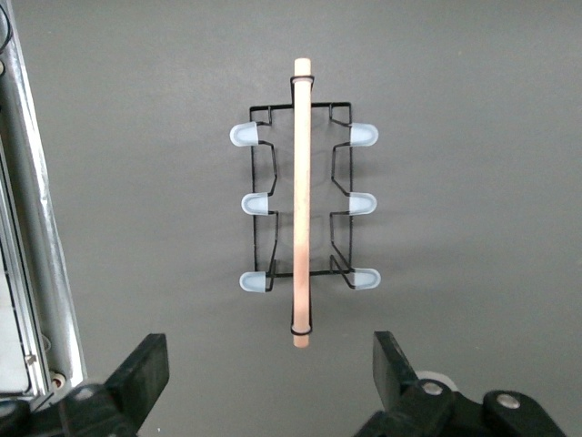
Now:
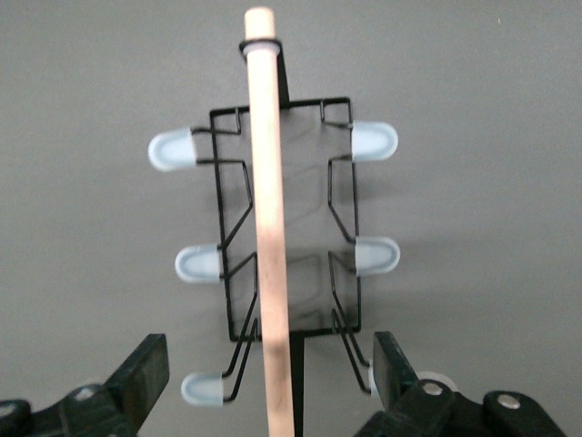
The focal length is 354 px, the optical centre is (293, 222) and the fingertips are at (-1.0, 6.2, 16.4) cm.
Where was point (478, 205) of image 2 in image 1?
[440, 185]
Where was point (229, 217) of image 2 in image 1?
[259, 185]
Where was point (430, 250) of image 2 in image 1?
[404, 216]
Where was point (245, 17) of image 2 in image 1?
[295, 64]
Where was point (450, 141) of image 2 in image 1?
[421, 138]
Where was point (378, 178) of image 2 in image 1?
[368, 162]
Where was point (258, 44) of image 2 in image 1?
[302, 78]
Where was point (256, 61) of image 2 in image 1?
[300, 90]
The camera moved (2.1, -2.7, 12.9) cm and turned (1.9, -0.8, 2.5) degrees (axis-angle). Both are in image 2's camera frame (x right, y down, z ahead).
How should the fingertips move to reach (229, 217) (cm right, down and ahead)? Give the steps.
In image 1: (259, 185)
Lens distortion: small
Without the rotation = (259, 185) rotated by (-1.9, 0.8, -2.5) degrees = (263, 198)
Disparity in x = 263 - 229 = 34 px
Pixels from centre = 263 - 293 = -30 px
Depth = (focal length × move right - pixels from centre × move ahead) / disparity = (354 × 2.1 - (-30) × 12.9) / 34 = (743.4 - (-387)) / 34 = 1130.4 / 34 = 33.2 cm
Right of the camera = (x - centre x) × depth / focal length = (229 - 293) × 33.2 / 354 = -6.0 cm
Down from the camera = (y - centre y) × depth / focal length = (217 - 222) × 33.2 / 354 = -0.5 cm
From the fingertips = (right, down, depth) - fingertips = (-6.0, -0.5, 33.2) - (-1.0, 6.2, 16.4) = (-5.0, -6.7, 16.8) cm
Between the fingers? no
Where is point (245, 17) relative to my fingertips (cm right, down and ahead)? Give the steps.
In image 1: (295, 64)
Lens distortion: small
Without the rotation = (295, 64) rotated by (-1.9, 0.8, -2.5) degrees = (293, 78)
Disparity in y = 78 - 17 = 61 px
Pixels from centre = 78 - 222 = -144 px
Depth = (focal length × move down - pixels from centre × move ahead) / disparity = (354 × (-2.7) - (-144) × 12.9) / 61 = (-955.8 - (-1857.6)) / 61 = 901.8 / 61 = 14.8 cm
Right of the camera = (x - centre x) × depth / focal length = (245 - 293) × 14.8 / 354 = -2.0 cm
Down from the camera = (y - centre y) × depth / focal length = (17 - 222) × 14.8 / 354 = -8.6 cm
From the fingertips = (right, down, depth) - fingertips = (-2.0, -8.6, 14.8) - (-1.0, 6.2, 16.4) = (-1.0, -14.8, -1.6) cm
Between the fingers? no
